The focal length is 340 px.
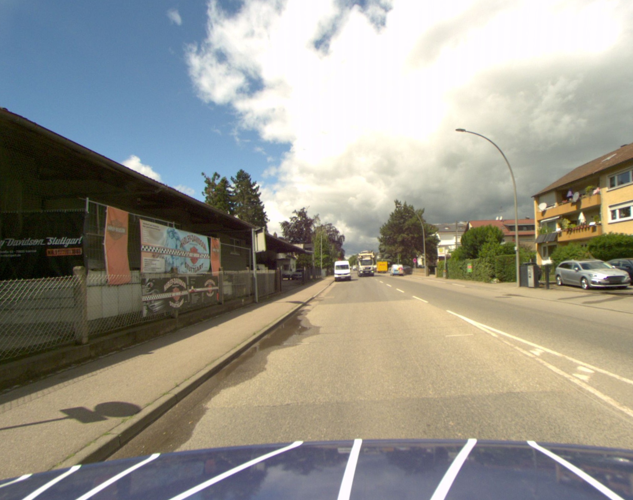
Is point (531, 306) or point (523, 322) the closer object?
point (523, 322)

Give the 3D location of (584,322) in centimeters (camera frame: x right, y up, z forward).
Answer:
(742, -198, 831)

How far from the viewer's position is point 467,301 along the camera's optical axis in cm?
1402

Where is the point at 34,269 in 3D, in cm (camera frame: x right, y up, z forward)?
(-555, -43, 756)

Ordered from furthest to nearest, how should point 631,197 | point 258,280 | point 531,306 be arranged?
point 631,197 → point 258,280 → point 531,306

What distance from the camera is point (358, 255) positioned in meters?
61.6

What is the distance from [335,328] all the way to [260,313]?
3.87 m

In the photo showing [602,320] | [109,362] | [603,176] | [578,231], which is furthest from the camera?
[578,231]

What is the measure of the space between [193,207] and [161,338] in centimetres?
947

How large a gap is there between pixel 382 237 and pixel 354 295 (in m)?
39.9

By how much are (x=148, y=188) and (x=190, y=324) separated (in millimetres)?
4429

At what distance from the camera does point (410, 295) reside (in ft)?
58.0

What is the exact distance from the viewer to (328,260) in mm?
64274

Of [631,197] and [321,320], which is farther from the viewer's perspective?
[631,197]

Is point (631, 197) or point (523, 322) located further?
point (631, 197)

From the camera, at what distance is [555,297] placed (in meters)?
14.0

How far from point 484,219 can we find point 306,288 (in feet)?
171

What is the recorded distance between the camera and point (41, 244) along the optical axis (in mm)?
7624

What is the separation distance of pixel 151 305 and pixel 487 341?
7.24m

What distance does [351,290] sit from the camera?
81.3 feet

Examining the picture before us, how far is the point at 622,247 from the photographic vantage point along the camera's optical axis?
2223cm

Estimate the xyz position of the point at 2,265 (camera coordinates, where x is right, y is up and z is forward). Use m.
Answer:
(-6.13, -0.35, 7.57)

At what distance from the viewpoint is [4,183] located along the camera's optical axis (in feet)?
35.5
